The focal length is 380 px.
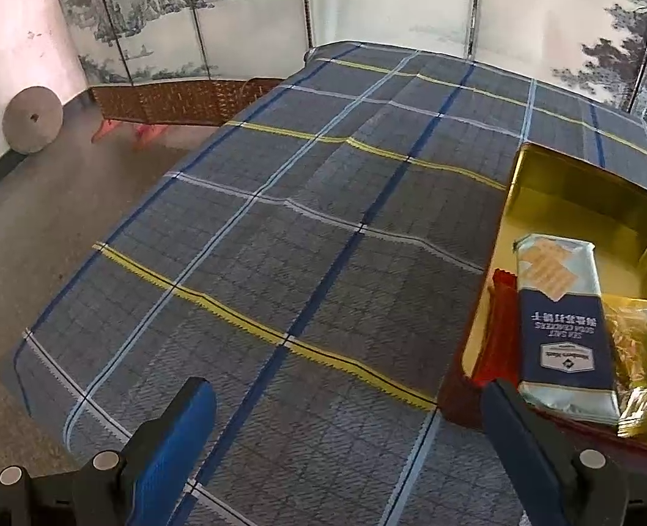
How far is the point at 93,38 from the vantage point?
4.430ft

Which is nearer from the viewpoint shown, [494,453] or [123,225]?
[494,453]

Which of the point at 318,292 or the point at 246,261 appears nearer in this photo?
the point at 318,292

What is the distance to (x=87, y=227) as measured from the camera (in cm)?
135.5

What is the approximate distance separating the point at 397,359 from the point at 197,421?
14.8 centimetres

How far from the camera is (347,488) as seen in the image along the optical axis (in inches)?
6.69

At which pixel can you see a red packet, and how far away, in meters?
[498, 329], 0.177 meters

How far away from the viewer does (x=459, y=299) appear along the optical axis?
240 millimetres

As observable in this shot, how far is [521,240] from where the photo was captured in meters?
0.213

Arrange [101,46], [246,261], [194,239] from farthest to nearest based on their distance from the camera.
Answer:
[101,46]
[194,239]
[246,261]

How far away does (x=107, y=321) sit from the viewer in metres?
0.252

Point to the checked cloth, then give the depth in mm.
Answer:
(252, 243), 287 mm

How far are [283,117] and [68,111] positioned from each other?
2719 millimetres

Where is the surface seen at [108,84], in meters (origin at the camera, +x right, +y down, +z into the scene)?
(-1.129, -0.932, 1.570)

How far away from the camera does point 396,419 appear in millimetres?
193

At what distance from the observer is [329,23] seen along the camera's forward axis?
3.225ft

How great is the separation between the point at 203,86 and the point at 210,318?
1.436 metres

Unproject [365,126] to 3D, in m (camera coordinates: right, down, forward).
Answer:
(0.044, -0.149, 0.390)

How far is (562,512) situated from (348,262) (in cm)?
22.7
